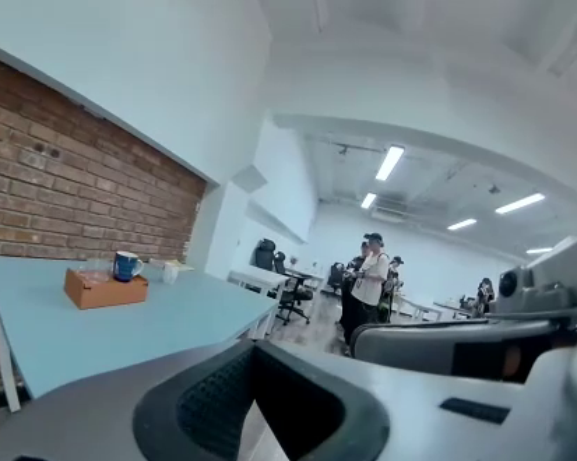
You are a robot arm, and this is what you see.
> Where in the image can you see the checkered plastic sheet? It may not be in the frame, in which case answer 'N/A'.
N/A
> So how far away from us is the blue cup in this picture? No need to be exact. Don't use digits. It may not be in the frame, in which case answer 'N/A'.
Fifty-three centimetres
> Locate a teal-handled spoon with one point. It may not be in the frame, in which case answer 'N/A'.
N/A
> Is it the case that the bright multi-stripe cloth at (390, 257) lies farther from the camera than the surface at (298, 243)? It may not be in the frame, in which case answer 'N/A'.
N/A
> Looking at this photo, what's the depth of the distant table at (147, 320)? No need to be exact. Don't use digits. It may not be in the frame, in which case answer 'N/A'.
Forty-nine centimetres
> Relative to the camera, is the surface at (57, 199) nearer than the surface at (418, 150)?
Yes
